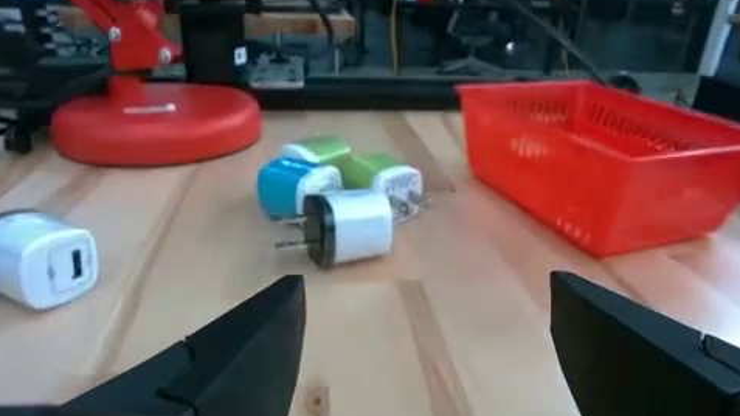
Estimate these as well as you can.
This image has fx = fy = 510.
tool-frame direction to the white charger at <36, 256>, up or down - Down
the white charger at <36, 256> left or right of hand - Left
